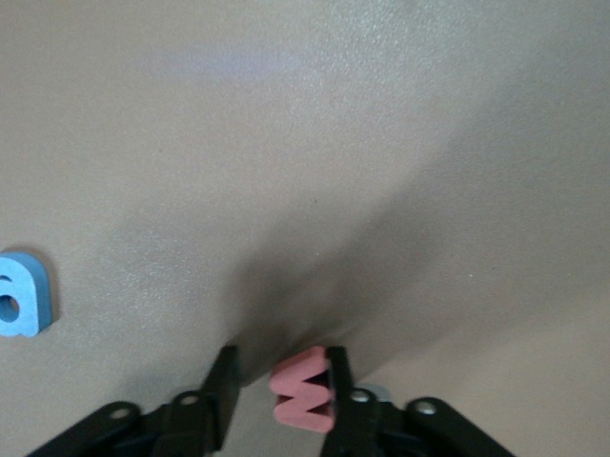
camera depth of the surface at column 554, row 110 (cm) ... 13.5
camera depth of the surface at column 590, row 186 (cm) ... 14.0
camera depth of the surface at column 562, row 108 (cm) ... 13.5
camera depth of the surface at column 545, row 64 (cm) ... 13.2
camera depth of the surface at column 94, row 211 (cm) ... 14.5
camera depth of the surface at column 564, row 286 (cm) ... 14.8
